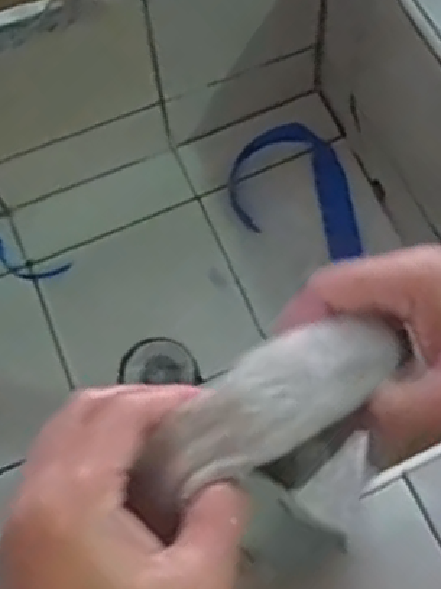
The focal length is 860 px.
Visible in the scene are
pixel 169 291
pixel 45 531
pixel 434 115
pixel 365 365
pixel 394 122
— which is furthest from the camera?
pixel 169 291

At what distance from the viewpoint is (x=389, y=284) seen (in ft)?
1.261

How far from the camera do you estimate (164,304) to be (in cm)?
94.4

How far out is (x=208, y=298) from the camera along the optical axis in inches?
36.88

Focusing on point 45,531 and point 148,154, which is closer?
point 45,531

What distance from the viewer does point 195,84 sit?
92.5 cm

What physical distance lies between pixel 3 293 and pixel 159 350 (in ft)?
0.597

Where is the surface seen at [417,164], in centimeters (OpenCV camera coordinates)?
(20.0, -13.2, 85.4)

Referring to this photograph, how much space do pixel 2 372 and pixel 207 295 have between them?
0.225 meters

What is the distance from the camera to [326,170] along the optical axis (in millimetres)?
966

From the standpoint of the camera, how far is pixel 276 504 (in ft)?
1.552

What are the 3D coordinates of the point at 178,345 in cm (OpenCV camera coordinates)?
(-4.3, 5.2, 92.7)

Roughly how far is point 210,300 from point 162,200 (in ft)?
0.445

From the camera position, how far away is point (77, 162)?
0.946m

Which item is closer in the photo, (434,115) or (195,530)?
(195,530)

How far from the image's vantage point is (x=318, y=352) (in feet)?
1.253

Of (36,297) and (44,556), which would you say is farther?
(36,297)

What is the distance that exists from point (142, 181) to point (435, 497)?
482 mm

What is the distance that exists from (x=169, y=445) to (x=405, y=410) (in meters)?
0.101

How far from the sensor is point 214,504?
0.358 m

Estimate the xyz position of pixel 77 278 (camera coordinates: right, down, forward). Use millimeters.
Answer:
(-156, -19, 963)

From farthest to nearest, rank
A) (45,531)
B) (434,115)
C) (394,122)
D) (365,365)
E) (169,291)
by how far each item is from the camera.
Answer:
(169,291) > (394,122) > (434,115) > (365,365) > (45,531)

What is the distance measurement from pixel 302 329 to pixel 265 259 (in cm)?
55.7
